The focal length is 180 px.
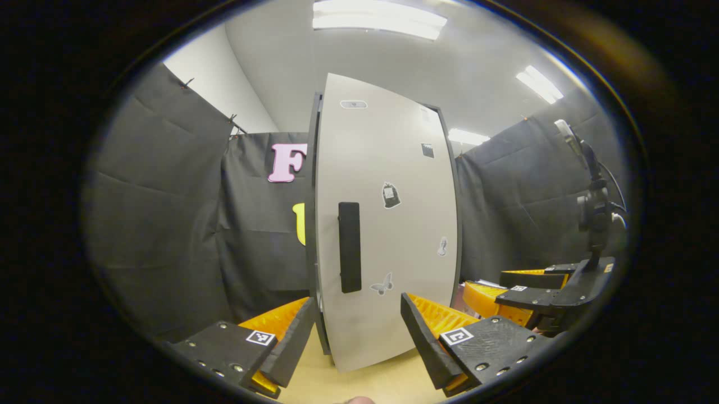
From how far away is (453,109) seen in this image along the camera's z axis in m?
2.108

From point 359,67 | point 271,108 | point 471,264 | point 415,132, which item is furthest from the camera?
point 271,108

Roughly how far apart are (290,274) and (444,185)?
0.882m

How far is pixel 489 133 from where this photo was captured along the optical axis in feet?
8.139

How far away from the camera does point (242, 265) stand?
793 mm

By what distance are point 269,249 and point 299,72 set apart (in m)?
2.190

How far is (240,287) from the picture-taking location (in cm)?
74.5

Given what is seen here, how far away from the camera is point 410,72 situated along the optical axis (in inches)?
59.86

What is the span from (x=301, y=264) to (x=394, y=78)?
2.378 m

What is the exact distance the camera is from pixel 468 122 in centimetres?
232.9

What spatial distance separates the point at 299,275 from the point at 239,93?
7.161ft

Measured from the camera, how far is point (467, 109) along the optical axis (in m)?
2.034

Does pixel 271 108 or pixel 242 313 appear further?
pixel 271 108

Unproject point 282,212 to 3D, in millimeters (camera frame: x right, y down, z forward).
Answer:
(-434, 59, 965)

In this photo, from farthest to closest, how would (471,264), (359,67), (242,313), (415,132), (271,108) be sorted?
(271,108)
(359,67)
(471,264)
(242,313)
(415,132)

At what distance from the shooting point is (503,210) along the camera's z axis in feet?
2.940

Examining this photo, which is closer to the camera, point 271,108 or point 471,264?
point 471,264

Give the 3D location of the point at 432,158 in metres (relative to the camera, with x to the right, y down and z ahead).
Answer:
(0.186, -0.129, 0.411)

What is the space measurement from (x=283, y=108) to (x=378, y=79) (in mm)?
1452

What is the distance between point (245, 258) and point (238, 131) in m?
1.130

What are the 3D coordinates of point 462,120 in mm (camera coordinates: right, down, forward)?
(1740, -1581, 2320)

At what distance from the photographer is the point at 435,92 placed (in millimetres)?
1836

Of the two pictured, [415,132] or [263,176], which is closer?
[415,132]
